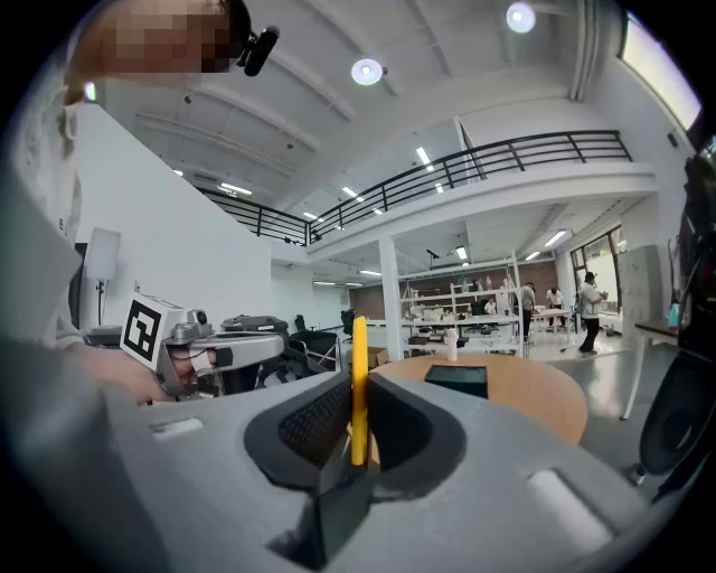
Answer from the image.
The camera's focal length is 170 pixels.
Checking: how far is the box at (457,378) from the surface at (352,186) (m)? ~6.7 meters.
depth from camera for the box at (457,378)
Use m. ~0.6 meters.
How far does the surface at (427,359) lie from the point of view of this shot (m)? ~1.0 meters.
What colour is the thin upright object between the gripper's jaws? It is yellow.
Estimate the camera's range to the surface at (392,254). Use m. ~3.0 meters.
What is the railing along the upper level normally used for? Stopping people from falling
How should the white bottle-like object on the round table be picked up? Grip its sides and keep it upright
